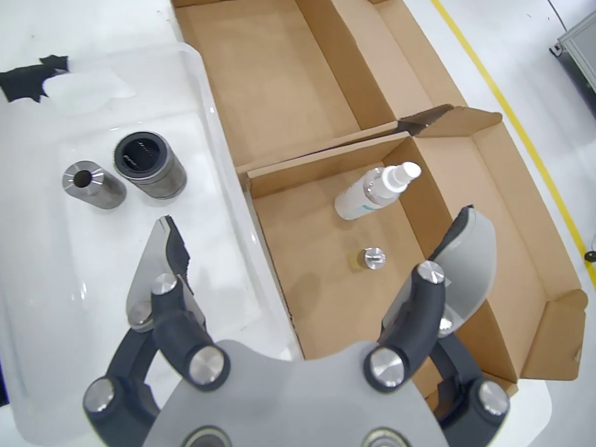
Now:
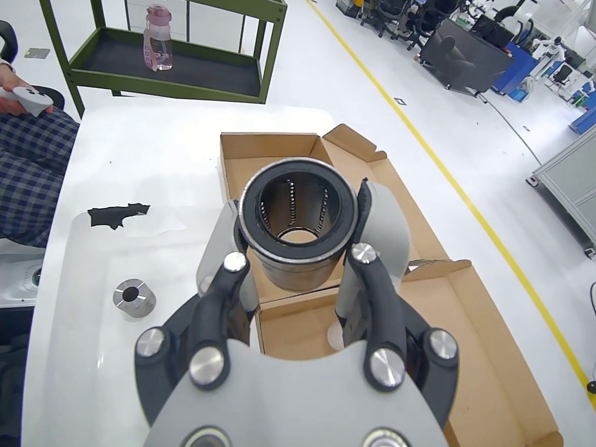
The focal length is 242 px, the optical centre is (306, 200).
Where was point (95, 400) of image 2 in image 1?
[84, 298]
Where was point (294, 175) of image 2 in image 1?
moved
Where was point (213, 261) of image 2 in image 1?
moved
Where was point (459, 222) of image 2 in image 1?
[474, 100]
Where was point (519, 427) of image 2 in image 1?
[540, 285]
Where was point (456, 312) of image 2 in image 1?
[481, 175]
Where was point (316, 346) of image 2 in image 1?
[323, 218]
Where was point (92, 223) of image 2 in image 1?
[9, 98]
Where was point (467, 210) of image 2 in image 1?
[483, 85]
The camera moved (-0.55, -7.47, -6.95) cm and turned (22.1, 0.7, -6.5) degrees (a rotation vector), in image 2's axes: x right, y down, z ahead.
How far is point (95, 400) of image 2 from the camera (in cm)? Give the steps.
Match in image 1: (84, 298)
Lens distortion: too large to triangulate
Depth ≈ 25.5 cm
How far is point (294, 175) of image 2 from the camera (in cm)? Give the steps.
Match in image 1: it moved, so can't triangulate
Depth ≈ 11.5 cm
